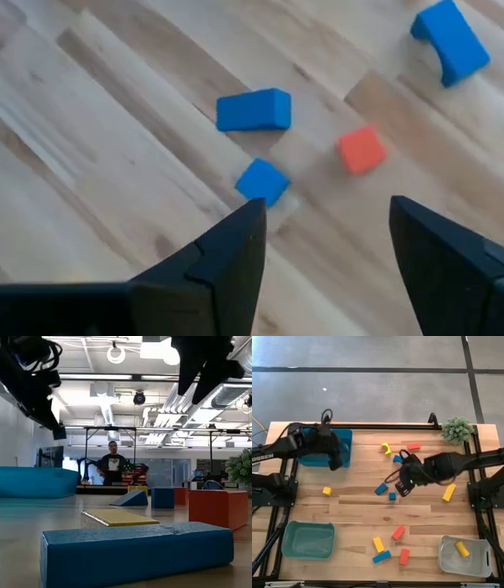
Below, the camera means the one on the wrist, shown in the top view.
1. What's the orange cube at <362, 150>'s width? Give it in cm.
About 3.3 cm.
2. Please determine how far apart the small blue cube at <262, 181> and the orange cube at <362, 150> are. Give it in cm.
About 8.0 cm.
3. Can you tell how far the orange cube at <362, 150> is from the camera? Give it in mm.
About 261 mm.
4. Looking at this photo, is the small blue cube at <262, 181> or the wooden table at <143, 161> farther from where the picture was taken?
The wooden table.
